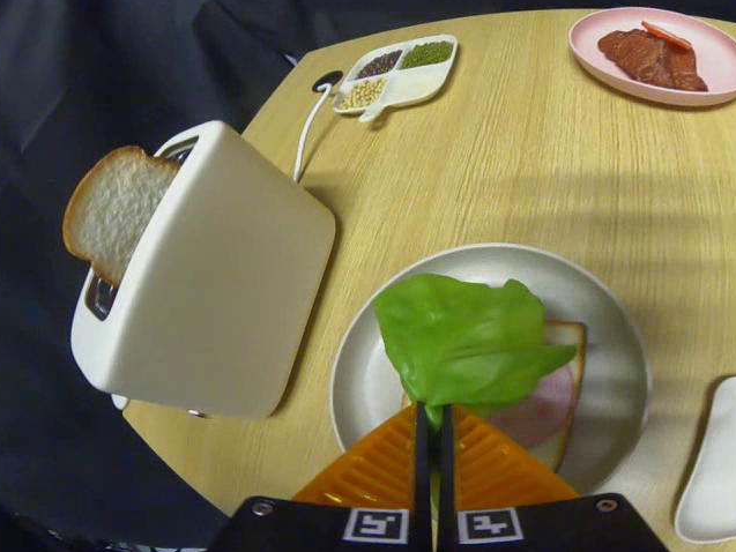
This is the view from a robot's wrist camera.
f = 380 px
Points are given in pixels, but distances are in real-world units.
The point at (517, 487) and the point at (461, 58) are 500 mm apart.
Of the lettuce leaf near (467, 342) and the grey plate near (612, 311), the one farther from the camera is the grey plate.
The distance between the camera and the white toaster near (213, 277) comes out to 233 mm.
